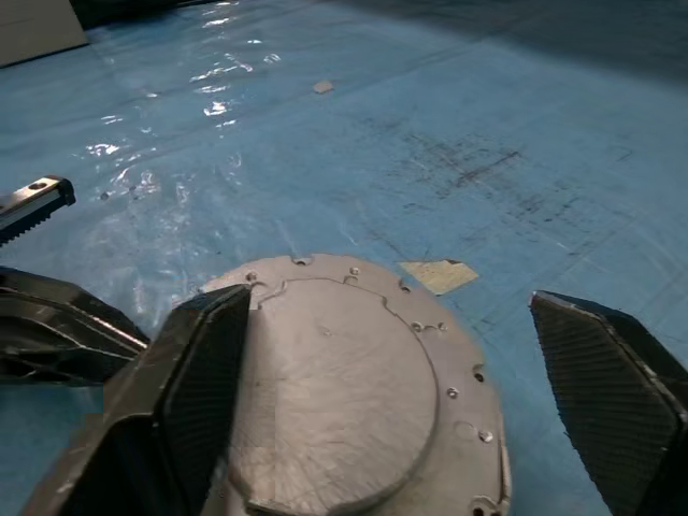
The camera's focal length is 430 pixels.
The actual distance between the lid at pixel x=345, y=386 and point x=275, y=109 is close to 0.317 m.
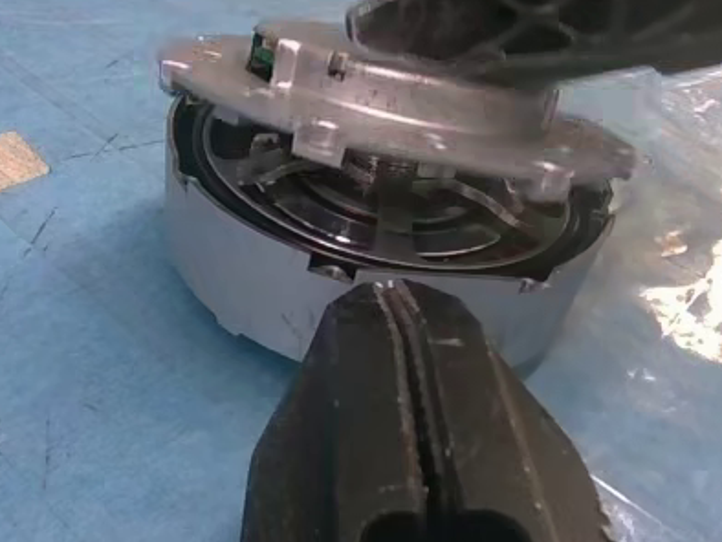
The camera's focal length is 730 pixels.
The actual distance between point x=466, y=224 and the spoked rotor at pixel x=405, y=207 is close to 0.012 m.
